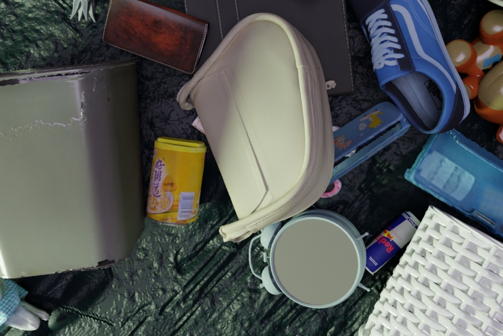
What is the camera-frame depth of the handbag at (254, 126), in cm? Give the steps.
Edges: (236, 23), (298, 214)
True size across the view ≈ 24.2 cm
Size in pixels = √((298 - 236)² + (214 - 23)²) = 201 px
Focal length ≈ 550 px
Distance = focal length × true size / size in pixels = 550 × 24.2 / 201 = 66.2 cm
